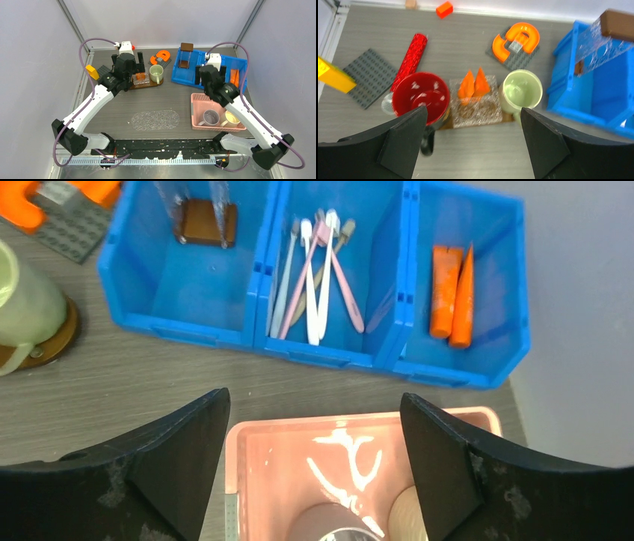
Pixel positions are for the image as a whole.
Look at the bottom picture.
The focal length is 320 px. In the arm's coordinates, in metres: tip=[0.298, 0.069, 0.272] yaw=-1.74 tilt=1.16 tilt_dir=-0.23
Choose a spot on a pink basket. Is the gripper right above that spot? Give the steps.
Pink basket: at (358, 422)
Where the gripper would land: (291, 430)
Offset right in the picture: about 0.076 m
Offset up in the picture: about 0.009 m
Picture right, in the arm's axes = (cos(yaw), sin(yaw)) = (cos(-1.74), sin(-1.74)) = (-0.168, -0.986)
Picture up, in the arm's axes = (-sin(yaw), cos(yaw)) = (0.986, -0.168)
Move = offset right * picture right + offset up * picture up = 0.076 * (-0.168, -0.986) + 0.009 * (0.986, -0.168) = (-0.004, -0.076) m
Target = tip + move = (0.298, 0.069) + (-0.004, -0.076) = (0.294, -0.007) m
Distance to move = sqrt((-0.004)^2 + (-0.076)^2) = 0.076 m
Lined up (within 0.02 m)? 0.076 >= 0.02, so no
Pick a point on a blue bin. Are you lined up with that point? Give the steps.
Blue bin: at (186, 328)
Where the gripper would land: (291, 430)
Offset right in the picture: about -0.118 m
Offset up in the picture: about 0.107 m
Picture right, in the arm's axes = (cos(yaw), sin(yaw)) = (cos(-1.74), sin(-1.74)) = (-0.168, -0.986)
Picture up, in the arm's axes = (-sin(yaw), cos(yaw)) = (0.986, -0.168)
Move = offset right * picture right + offset up * picture up = -0.118 * (-0.168, -0.986) + 0.107 * (0.986, -0.168) = (0.125, 0.098) m
Target = tip + move = (0.298, 0.069) + (0.125, 0.098) = (0.423, 0.167) m
Distance to move = sqrt(0.125^2 + 0.098^2) = 0.159 m
Lined up (within 0.02 m)? 0.159 >= 0.02, so no
